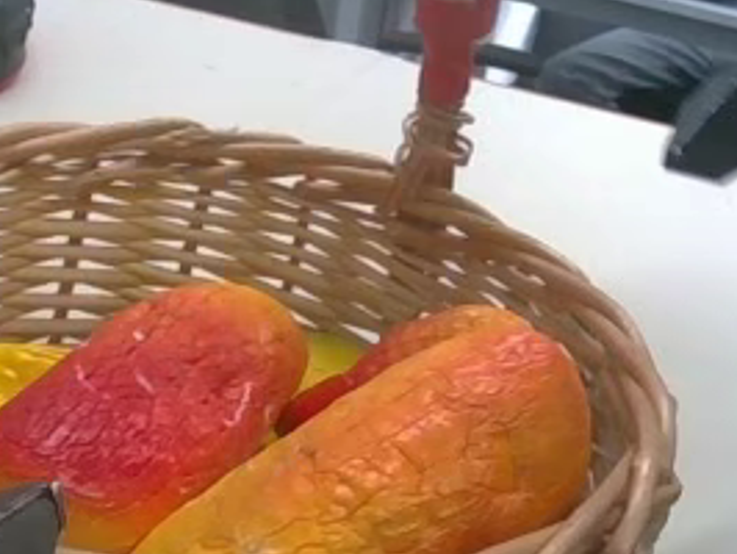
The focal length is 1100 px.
is the camera less than 74 cm away from pixel (441, 234)
Answer in JSON. Answer: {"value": true}
Depth comparison between pixel (308, 162) and pixel (137, 355): which is farther? Answer in JSON. Answer: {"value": "pixel (308, 162)"}
please estimate depth for pixel (84, 502)
(Unit: cm) Answer in JSON. Answer: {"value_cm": 20.1}
In this picture, how far from the camera is pixel (84, 297)? (Unit: cm) Answer in JSON. Answer: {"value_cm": 30.9}
Depth of pixel (145, 270) from the viewer? (Unit: cm) Answer in JSON. Answer: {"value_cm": 31.6}
please estimate depth for pixel (295, 414)
(Unit: cm) Answer in JSON. Answer: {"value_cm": 24.5}
